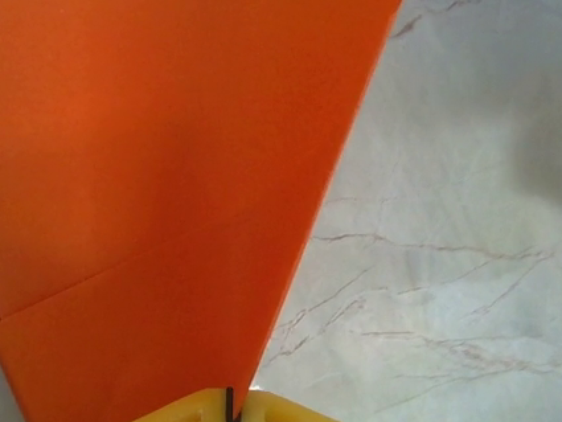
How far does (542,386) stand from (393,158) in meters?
0.094

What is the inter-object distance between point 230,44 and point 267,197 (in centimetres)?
3.4

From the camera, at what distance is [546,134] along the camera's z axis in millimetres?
177

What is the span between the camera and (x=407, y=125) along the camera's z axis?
14.1 cm

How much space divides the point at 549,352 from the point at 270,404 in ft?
0.416

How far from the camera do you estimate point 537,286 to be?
0.171 metres

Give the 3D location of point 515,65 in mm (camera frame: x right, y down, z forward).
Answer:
(72, -45, 169)

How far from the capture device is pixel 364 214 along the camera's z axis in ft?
0.428

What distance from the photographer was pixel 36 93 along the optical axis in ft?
0.285

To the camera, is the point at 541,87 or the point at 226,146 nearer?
the point at 226,146

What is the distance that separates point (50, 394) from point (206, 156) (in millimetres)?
54

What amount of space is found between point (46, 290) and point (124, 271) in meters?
0.014

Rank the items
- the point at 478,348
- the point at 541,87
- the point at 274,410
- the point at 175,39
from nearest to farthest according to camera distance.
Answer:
the point at 274,410 < the point at 175,39 < the point at 478,348 < the point at 541,87

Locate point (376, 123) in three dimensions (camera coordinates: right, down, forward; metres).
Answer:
(0.024, -0.022, 0.134)

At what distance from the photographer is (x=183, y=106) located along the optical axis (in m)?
0.103

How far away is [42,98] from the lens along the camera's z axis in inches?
3.44

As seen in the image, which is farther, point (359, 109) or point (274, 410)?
point (359, 109)

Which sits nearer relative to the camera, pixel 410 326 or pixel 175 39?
pixel 175 39

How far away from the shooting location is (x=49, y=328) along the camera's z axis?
86mm

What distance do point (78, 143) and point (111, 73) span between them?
0.015 meters

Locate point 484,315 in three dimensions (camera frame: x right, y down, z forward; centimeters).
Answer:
(5.8, 3.0, 15.5)

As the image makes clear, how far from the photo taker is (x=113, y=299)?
93 millimetres

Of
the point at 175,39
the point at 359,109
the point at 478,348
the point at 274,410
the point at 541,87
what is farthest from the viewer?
the point at 541,87
